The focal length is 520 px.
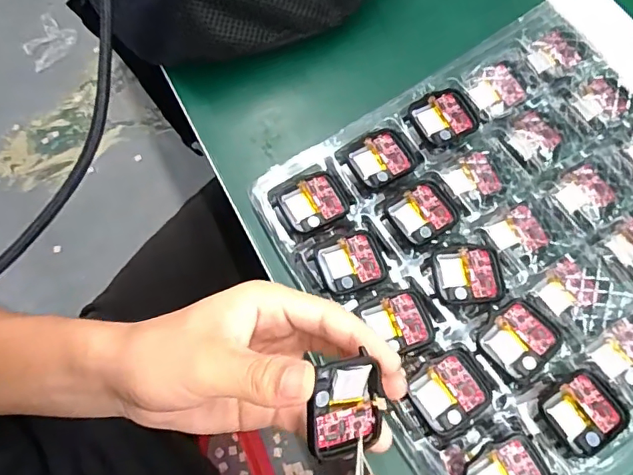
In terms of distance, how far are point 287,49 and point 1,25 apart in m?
1.312

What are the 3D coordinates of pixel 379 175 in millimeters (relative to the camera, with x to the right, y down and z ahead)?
(42, -42, 350)

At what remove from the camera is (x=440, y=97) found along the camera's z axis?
0.364m

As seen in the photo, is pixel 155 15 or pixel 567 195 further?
pixel 155 15

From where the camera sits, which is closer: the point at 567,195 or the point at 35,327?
the point at 35,327

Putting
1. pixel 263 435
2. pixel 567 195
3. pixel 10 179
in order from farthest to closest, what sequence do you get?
pixel 10 179, pixel 263 435, pixel 567 195

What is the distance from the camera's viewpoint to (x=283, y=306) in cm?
26.6

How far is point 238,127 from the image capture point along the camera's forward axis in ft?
1.331

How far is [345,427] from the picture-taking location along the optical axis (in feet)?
0.771

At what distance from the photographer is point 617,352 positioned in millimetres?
306

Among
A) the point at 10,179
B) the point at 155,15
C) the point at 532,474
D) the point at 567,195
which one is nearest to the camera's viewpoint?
the point at 532,474

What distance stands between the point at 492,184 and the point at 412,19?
18.1 cm

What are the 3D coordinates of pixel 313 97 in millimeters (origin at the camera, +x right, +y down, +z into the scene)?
(-2, -114, 420)

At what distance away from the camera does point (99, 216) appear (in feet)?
4.031

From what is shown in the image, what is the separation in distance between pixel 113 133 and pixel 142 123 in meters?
0.072

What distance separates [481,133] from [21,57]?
4.504 feet

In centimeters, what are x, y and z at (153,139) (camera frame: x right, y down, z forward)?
(-39.6, -23.8, 125.8)

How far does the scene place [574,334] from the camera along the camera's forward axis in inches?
12.39

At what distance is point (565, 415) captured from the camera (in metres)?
0.288

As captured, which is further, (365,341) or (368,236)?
(368,236)

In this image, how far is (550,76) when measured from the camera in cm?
37.5

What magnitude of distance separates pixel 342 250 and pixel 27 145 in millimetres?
1165
